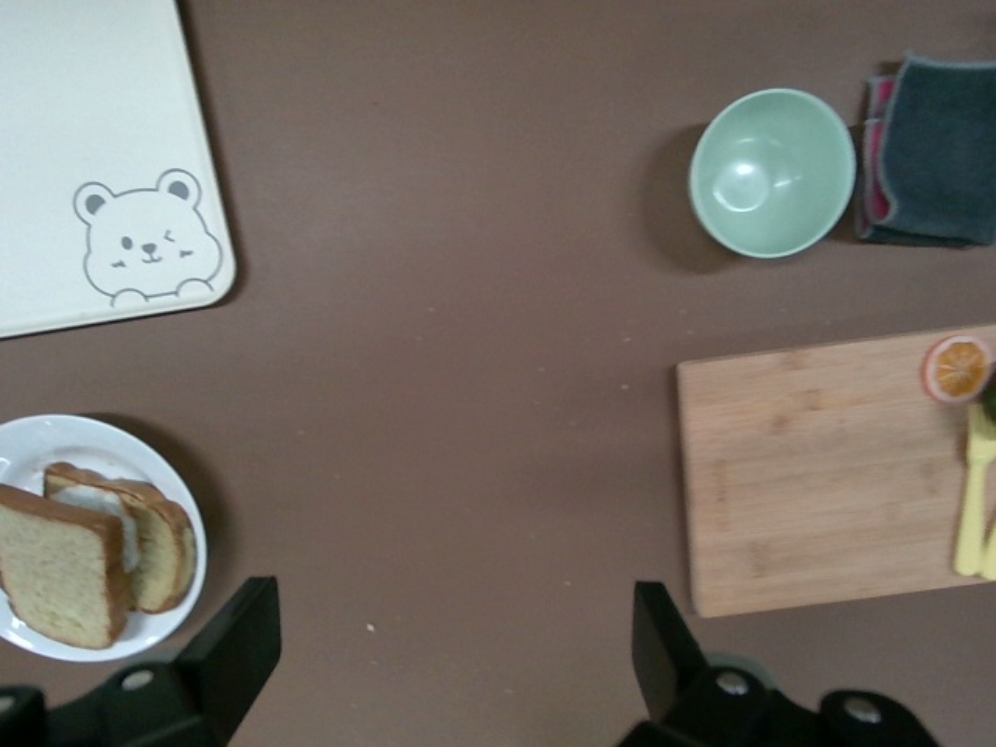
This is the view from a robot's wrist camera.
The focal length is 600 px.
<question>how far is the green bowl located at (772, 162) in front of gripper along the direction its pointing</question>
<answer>33.0 cm</answer>
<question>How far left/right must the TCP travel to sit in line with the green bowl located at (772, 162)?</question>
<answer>right: 22.8 cm</answer>
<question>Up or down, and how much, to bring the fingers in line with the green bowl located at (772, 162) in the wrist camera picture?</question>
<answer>up: 19.1 cm</answer>
